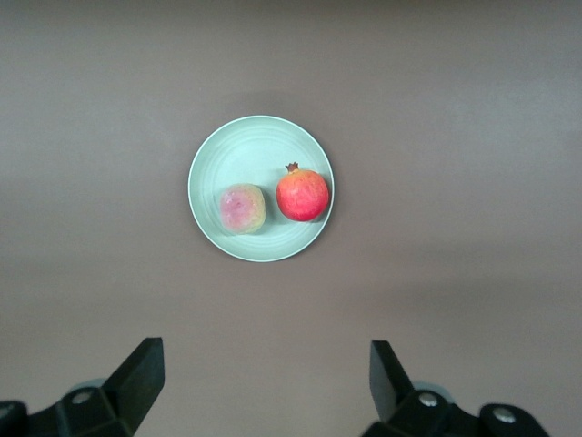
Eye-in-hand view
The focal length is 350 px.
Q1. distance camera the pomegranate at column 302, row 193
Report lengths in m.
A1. About 0.494 meters from the camera.

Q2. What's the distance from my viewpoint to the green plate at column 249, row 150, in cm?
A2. It's 55.6 centimeters away.

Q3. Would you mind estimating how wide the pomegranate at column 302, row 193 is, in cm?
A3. 7.6 centimeters, roughly.

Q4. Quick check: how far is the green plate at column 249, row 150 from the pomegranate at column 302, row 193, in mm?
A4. About 125 millimeters apart.

